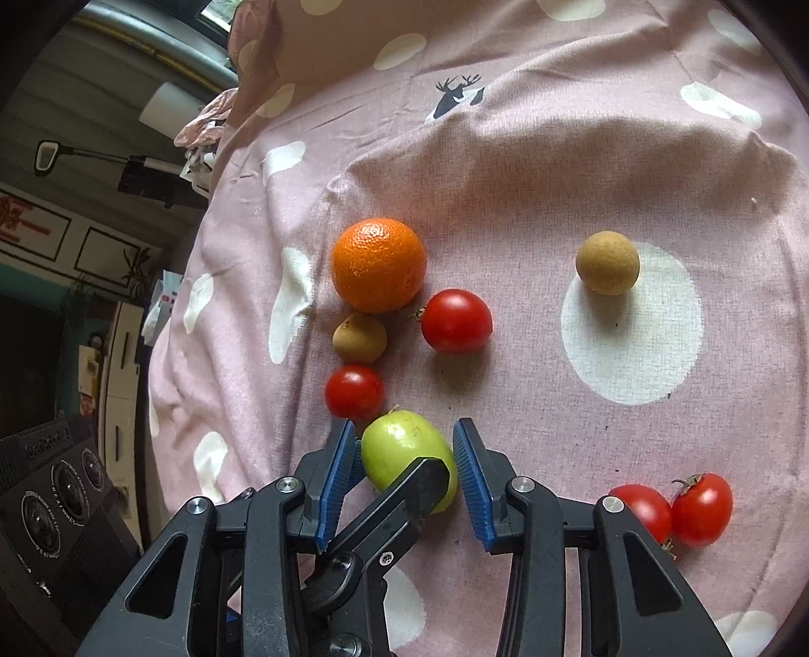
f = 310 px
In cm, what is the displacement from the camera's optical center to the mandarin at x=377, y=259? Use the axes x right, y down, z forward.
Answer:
(-1.1, -3.8, 13.0)
